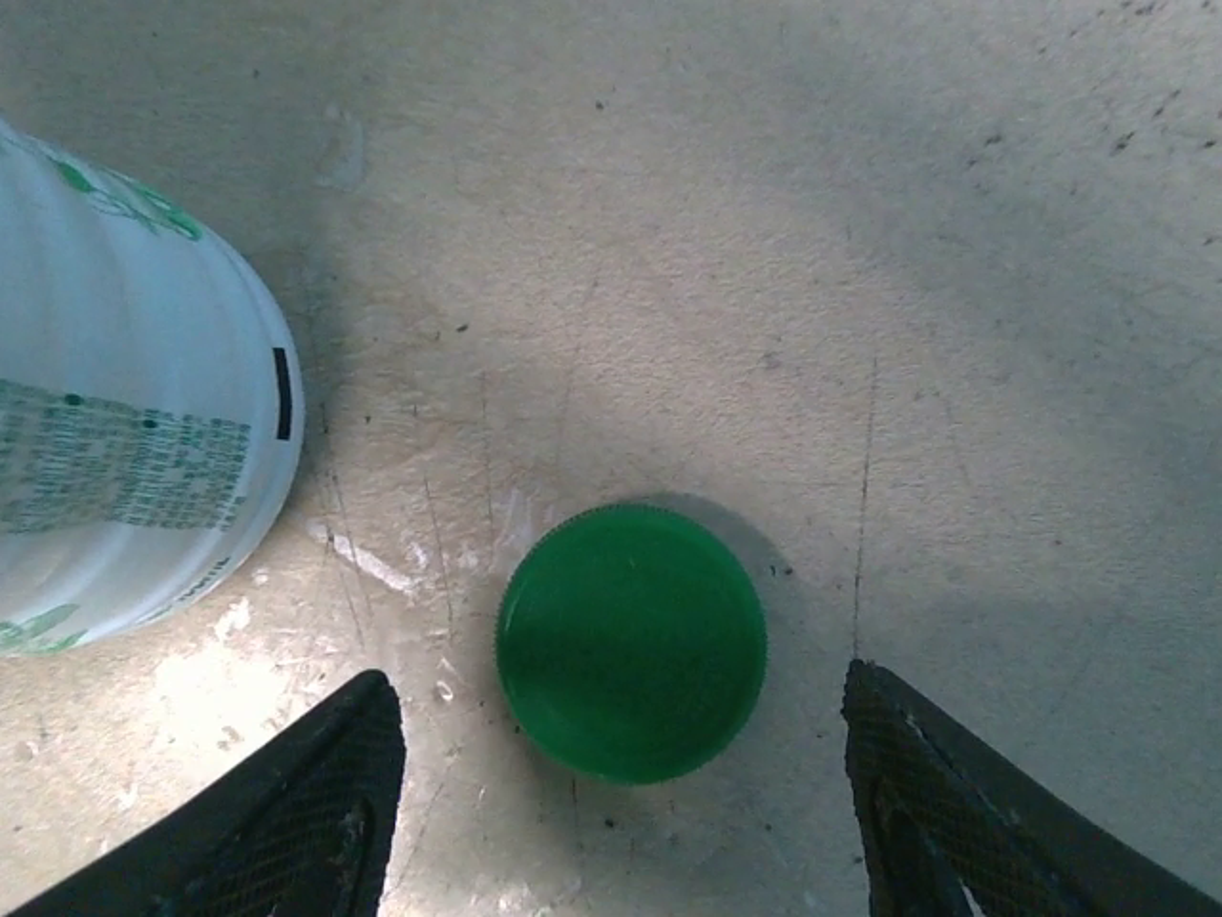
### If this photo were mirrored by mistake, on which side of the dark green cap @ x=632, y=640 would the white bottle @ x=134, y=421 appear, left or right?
Right.

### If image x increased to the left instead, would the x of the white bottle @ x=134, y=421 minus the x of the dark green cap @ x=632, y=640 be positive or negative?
Positive.

